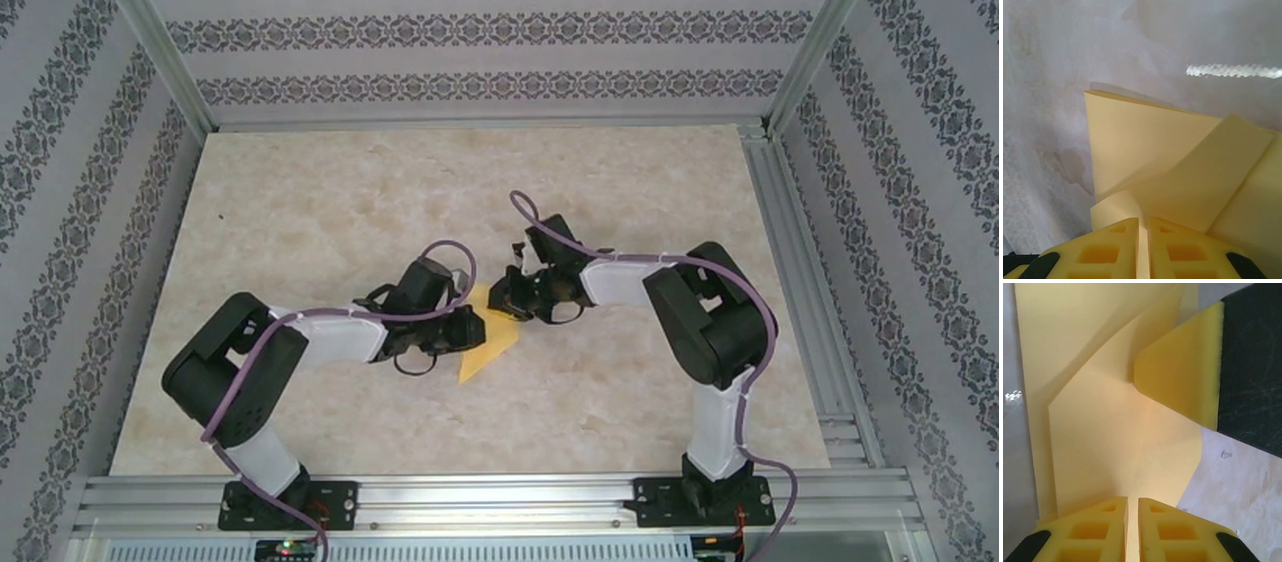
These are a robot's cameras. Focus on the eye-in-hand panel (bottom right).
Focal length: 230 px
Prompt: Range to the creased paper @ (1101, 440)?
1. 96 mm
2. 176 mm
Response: 1

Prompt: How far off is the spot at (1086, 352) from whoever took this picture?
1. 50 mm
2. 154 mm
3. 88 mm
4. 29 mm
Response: 3

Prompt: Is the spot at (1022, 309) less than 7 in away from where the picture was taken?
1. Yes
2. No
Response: 1

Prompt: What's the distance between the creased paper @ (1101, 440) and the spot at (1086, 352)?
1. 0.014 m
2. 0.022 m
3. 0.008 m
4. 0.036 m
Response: 4

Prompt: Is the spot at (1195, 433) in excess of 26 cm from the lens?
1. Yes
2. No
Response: 2

